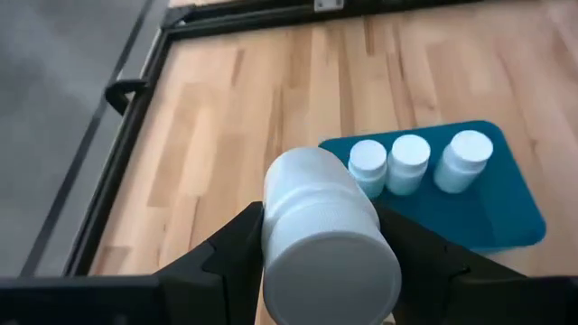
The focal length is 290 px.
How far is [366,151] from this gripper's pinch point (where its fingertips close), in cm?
20.3

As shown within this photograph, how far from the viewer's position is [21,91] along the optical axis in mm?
2018

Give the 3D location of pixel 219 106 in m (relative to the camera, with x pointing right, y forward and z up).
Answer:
(-0.115, 0.467, 0.094)

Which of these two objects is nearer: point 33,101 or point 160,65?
point 160,65

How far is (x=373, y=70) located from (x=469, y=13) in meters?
0.19

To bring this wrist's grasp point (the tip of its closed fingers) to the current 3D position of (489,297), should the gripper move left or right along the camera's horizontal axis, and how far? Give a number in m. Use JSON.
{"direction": "right", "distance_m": 0.024}

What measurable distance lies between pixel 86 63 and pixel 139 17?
52.2 centimetres

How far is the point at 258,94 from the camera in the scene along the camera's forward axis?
1.524 feet

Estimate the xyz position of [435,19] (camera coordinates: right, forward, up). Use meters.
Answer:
(0.235, 0.472, 0.238)

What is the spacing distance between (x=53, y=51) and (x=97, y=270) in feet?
8.51

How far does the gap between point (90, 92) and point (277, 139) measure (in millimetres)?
2001

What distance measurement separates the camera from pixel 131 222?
394mm

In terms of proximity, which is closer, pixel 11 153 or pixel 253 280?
pixel 253 280

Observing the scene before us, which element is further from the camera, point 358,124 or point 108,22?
point 108,22

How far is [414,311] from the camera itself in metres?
0.07

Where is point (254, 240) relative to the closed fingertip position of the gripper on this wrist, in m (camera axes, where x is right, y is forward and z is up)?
(-0.021, -0.027, -0.002)

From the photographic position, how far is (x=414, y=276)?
7.4 cm

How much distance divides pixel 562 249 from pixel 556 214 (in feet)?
0.12

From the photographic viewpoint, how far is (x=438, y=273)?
0.06 meters

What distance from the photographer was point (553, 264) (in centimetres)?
28.2

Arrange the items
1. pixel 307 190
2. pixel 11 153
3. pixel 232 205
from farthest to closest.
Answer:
pixel 11 153, pixel 232 205, pixel 307 190

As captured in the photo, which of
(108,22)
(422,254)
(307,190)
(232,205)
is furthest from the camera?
(108,22)

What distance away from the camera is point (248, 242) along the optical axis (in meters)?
0.08

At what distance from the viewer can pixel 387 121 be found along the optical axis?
39.7 cm

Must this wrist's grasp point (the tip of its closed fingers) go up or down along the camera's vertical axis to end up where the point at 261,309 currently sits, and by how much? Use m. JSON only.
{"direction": "down", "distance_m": 0.136}

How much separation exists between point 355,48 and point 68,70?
7.688 ft

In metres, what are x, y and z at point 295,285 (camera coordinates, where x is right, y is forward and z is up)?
(0.001, 0.075, -0.031)
